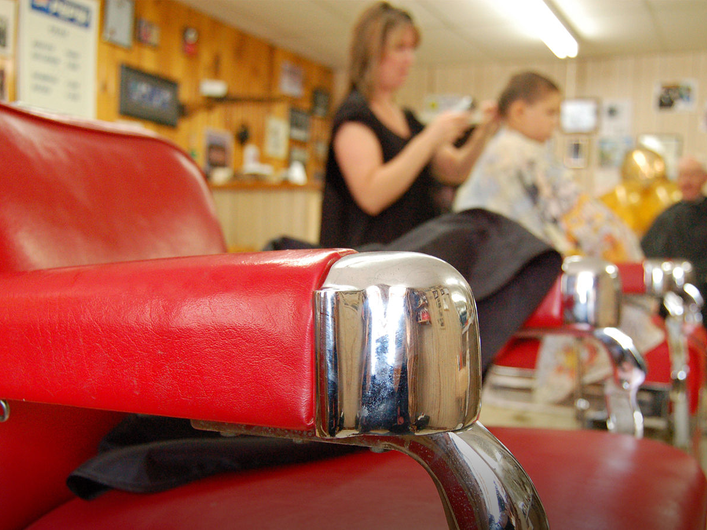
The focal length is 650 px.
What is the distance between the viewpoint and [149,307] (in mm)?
373

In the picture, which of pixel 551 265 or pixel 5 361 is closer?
pixel 5 361

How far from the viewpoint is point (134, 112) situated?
4.62 metres

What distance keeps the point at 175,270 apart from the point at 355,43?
147 cm

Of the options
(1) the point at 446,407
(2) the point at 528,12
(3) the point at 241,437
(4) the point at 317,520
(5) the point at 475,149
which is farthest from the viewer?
(2) the point at 528,12

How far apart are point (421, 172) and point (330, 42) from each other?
15.3 feet

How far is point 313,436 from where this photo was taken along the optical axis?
343mm

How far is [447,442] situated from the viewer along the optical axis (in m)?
0.37

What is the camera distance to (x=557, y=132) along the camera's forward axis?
6457 mm

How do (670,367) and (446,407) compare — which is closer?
(446,407)

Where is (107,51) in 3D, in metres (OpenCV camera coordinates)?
(-1.65, -1.44, 4.41)

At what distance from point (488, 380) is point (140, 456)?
2.94m

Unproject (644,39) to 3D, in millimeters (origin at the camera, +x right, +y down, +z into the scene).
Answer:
(2562, -1981, 5721)

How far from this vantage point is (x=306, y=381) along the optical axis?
33 centimetres

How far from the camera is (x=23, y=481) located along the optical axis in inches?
24.4

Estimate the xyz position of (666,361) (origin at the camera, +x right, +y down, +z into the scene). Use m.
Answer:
(0.91, 0.28, 1.89)

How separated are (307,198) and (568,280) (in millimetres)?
2360

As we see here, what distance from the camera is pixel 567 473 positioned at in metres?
0.68

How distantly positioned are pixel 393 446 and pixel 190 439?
357 mm

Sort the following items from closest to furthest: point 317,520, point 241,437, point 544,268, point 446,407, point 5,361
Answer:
point 446,407 → point 5,361 → point 317,520 → point 241,437 → point 544,268

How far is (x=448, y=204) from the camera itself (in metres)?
1.85

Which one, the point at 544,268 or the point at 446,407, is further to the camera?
the point at 544,268

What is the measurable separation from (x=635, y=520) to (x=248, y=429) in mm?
386
